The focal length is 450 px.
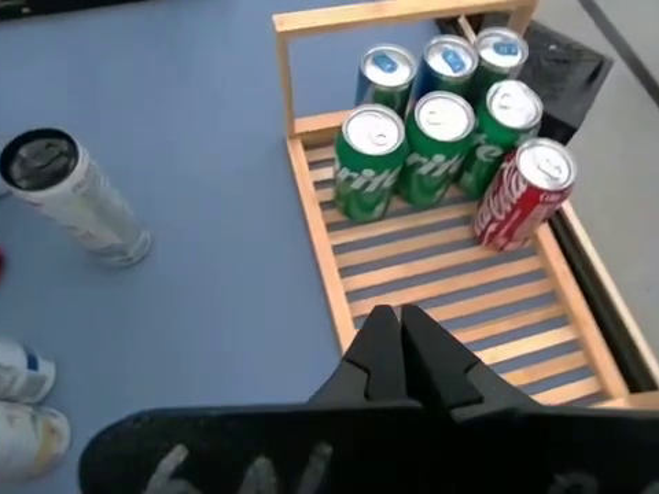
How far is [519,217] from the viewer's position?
1.322 feet

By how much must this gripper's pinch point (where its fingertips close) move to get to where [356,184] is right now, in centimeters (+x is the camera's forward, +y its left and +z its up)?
(30.6, -0.8, 7.7)

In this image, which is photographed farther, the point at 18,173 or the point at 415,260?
the point at 415,260

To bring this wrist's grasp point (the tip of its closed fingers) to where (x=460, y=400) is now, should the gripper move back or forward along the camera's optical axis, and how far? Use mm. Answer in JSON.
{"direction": "back", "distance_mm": 46}

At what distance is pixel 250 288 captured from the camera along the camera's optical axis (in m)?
0.459

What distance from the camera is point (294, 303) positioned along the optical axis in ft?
1.488

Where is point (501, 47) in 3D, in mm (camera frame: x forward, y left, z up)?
(419, -166, 193)

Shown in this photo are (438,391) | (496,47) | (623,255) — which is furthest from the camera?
(623,255)

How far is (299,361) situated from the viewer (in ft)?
1.412

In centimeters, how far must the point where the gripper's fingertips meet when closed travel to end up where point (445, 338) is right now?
2.5

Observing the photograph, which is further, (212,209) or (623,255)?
(623,255)

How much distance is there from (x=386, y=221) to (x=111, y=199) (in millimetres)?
266

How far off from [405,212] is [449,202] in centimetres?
5.2

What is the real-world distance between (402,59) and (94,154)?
358mm

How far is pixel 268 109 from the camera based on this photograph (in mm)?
552

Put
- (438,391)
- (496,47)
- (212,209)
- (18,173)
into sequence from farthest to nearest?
(212,209) > (496,47) > (18,173) > (438,391)

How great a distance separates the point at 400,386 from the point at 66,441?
42.6cm

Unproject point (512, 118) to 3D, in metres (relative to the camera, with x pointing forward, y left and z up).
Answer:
(0.393, -0.166, 0.116)

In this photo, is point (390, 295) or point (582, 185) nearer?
point (390, 295)

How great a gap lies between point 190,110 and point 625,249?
1399 mm

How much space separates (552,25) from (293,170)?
180.1 cm

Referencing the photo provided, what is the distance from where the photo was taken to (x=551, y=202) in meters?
0.377

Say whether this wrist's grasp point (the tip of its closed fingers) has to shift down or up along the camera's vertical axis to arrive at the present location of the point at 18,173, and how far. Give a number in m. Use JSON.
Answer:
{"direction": "up", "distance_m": 0.072}

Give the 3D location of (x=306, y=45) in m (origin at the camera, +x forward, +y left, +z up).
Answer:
(0.596, 0.029, 0.268)

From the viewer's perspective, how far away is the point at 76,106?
1.786 feet

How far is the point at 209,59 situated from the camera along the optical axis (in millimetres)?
581

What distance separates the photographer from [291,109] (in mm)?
469
